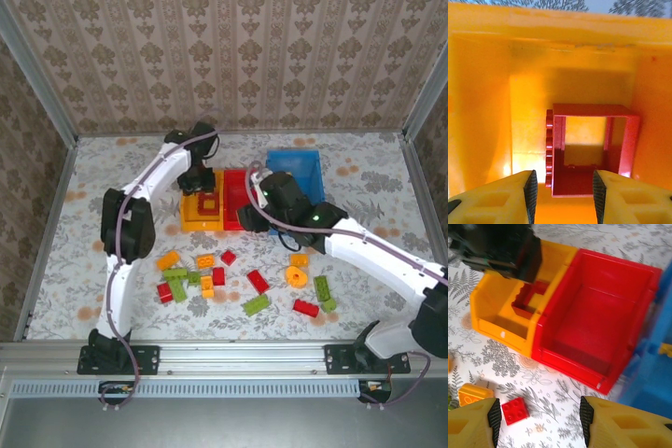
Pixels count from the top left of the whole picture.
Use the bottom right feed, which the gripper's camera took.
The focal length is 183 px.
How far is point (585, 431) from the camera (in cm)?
8.7
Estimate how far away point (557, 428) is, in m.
0.26
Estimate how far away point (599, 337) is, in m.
0.30
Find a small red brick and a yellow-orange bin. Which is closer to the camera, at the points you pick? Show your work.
Small red brick: pixel (514, 410), depth: about 26.6 cm
Yellow-orange bin: pixel (492, 306), depth: about 32.8 cm
Compare the depths: 26.6 < 32.8
Closer to the camera: small red brick
